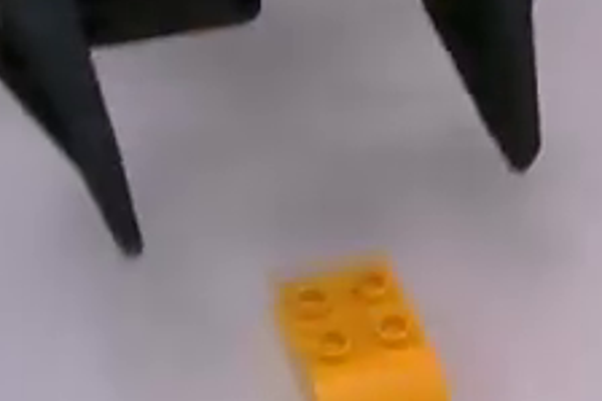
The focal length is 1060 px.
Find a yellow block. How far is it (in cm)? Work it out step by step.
Position in the image: (358, 348)
Edges: (305, 387), (425, 340)
Apparent size = sqrt((425 - 305)**2 + (387 - 340)**2) = 129 px
Real size ~ 3.3 cm
Distance from the camera = focal length * real size / apparent size = 1060 * 3.3 / 129 = 27.1 cm
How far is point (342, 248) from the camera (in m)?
0.318
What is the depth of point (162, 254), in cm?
31.3
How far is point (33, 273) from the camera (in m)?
0.305
